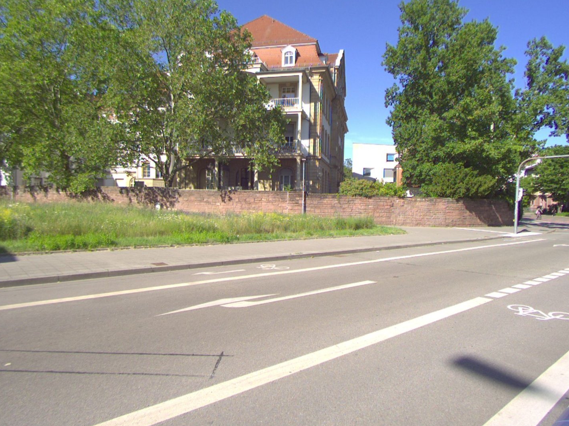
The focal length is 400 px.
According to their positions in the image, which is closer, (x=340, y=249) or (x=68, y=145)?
(x=340, y=249)

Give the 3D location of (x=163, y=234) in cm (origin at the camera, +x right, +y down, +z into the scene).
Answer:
(-446, 74, 1434)

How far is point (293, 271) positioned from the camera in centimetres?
957

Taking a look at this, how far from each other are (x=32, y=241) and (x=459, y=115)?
105ft

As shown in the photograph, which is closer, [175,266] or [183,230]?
[175,266]

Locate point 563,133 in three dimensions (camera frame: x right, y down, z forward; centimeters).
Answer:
(2081, -576, 3067)

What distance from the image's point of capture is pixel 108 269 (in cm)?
851

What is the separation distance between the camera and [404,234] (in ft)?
68.1

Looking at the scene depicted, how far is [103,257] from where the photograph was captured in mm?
9887

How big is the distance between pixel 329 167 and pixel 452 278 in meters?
43.1

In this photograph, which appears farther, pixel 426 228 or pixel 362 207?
pixel 362 207

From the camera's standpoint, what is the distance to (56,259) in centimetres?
932

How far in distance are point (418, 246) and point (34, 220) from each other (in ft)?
46.4

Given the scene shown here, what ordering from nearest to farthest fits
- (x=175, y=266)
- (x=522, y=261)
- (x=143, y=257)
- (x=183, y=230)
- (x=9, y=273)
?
1. (x=9, y=273)
2. (x=175, y=266)
3. (x=143, y=257)
4. (x=522, y=261)
5. (x=183, y=230)

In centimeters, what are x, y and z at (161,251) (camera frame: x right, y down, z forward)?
(-359, 108, 1141)

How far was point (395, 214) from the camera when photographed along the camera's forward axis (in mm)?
30940

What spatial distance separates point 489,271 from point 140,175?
6560cm

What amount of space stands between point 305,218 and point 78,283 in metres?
13.7

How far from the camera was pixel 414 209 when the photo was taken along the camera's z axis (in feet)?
103

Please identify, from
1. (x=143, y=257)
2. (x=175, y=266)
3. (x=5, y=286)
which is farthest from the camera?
(x=143, y=257)

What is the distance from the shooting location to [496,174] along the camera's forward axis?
108ft

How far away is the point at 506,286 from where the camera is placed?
320 inches

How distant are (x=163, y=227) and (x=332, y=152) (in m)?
41.1
